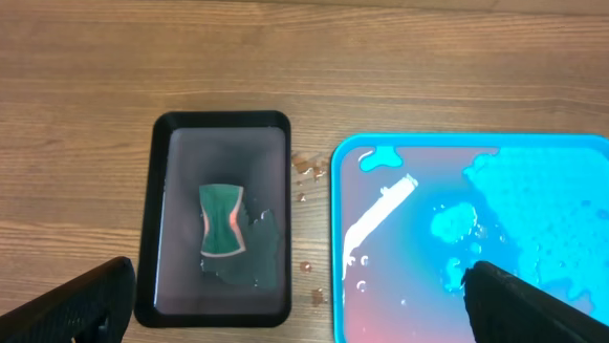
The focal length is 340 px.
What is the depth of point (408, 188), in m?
0.474
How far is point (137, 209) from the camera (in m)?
0.467
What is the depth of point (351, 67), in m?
0.529
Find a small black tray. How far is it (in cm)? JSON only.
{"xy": [164, 217], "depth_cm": 46.4}
